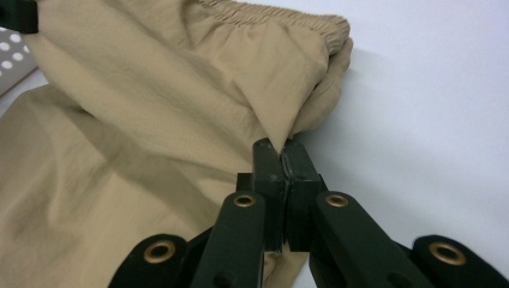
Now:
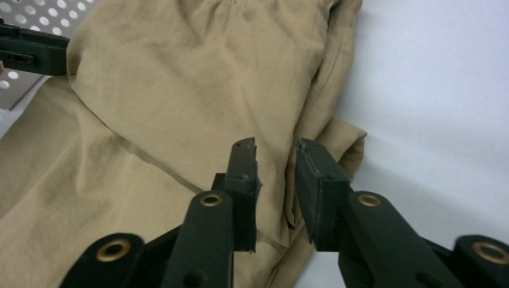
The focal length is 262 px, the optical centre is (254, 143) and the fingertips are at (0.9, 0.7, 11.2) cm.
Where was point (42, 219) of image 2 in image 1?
[9, 253]
